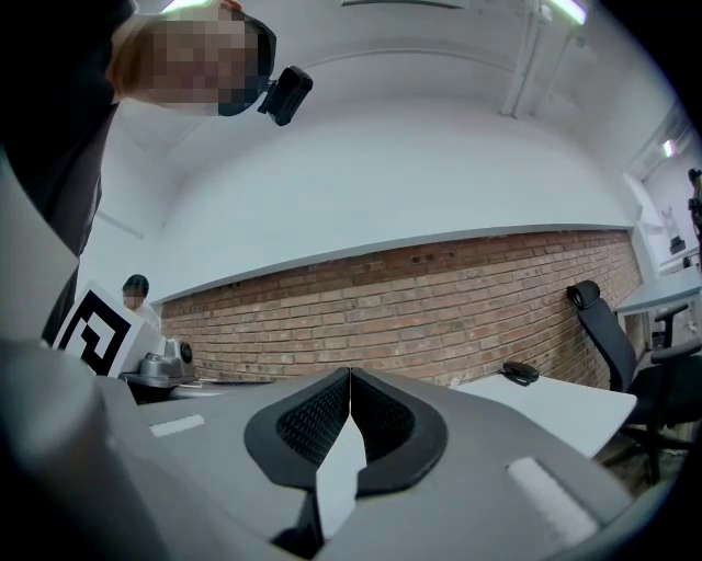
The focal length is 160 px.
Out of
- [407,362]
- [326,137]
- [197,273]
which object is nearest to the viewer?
[407,362]

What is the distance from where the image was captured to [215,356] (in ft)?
2.800

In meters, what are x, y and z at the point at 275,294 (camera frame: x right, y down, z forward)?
(-0.425, 0.074, 0.876)

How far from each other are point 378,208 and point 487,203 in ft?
1.847

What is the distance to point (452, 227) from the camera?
25.70 inches

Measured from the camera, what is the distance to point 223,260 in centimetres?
85.8

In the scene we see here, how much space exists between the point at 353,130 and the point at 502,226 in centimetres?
114.3

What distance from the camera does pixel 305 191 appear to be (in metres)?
0.862

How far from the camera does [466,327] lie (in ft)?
2.130

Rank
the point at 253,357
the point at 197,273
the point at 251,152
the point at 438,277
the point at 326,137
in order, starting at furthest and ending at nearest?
the point at 251,152
the point at 326,137
the point at 197,273
the point at 253,357
the point at 438,277

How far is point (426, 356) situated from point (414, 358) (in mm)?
54

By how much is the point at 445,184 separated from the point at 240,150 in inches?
72.94

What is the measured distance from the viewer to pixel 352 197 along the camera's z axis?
2.582 ft

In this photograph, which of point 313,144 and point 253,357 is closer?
point 253,357

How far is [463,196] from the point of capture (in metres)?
0.683

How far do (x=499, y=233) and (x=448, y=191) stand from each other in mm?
350

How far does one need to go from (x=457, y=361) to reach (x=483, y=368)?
136mm

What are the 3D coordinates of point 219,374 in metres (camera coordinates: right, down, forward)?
(-0.848, 0.600, 0.815)

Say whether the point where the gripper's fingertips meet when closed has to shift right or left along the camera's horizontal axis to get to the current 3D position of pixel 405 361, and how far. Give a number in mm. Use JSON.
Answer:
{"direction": "right", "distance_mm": 239}

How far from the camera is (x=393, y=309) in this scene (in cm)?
73.8

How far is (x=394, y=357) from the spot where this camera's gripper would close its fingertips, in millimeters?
667

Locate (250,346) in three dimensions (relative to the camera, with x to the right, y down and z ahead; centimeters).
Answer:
(-57.6, 37.5, 82.2)

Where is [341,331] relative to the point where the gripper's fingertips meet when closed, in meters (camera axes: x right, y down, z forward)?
(-0.041, 0.184, 0.649)

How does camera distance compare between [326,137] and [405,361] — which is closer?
[405,361]

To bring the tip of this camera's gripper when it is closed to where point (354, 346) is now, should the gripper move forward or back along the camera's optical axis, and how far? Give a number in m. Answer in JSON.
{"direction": "forward", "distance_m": 0.617}

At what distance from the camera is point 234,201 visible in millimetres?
989
